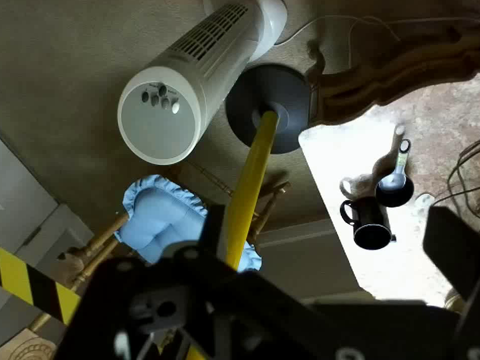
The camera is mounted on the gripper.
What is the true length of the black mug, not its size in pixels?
120 mm
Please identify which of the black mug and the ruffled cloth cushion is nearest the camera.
The black mug
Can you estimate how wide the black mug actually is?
82 mm
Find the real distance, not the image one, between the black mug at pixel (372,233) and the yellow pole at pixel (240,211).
308 mm
